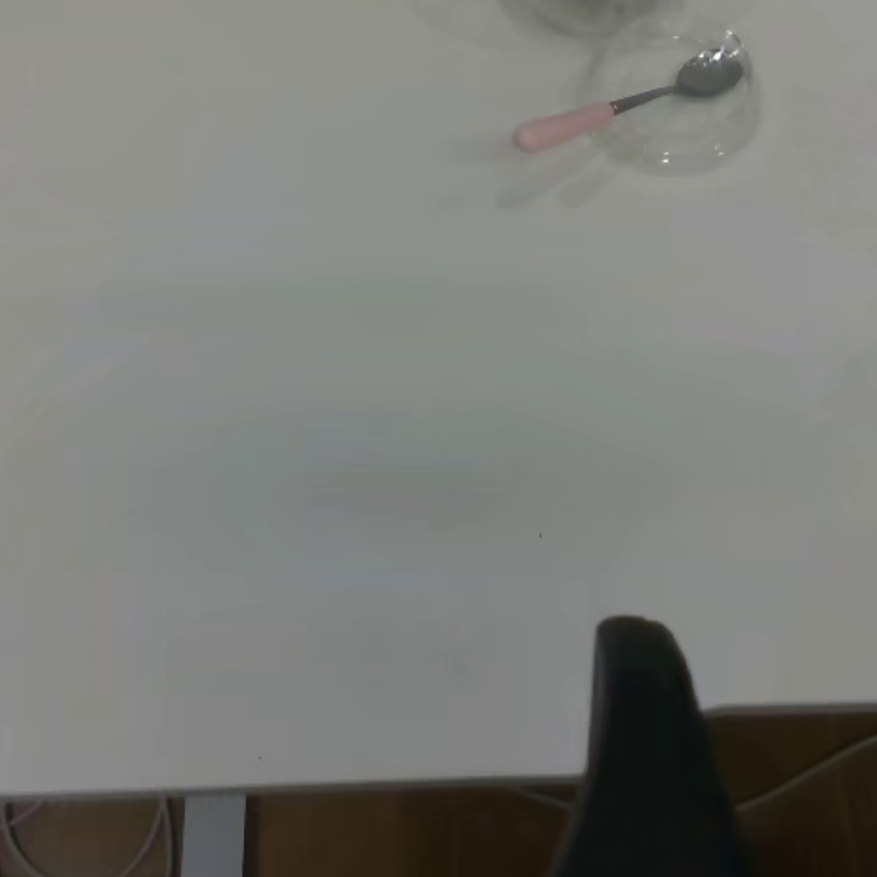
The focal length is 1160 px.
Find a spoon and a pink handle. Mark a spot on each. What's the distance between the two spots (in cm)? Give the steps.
Spoon: at (710, 73), depth: about 59.1 cm
Pink handle: at (540, 134), depth: about 57.4 cm
Offset across the image: about 9.3 cm
Depth offset = 59.1 - 57.4 = 1.7 cm
Total distance = sqrt(offset across the image^2 + depth offset^2) = sqrt(9.3^2 + 1.7^2) = 9.5 cm
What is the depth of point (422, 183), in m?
0.564
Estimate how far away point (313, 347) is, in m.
0.525
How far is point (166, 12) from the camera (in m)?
0.606
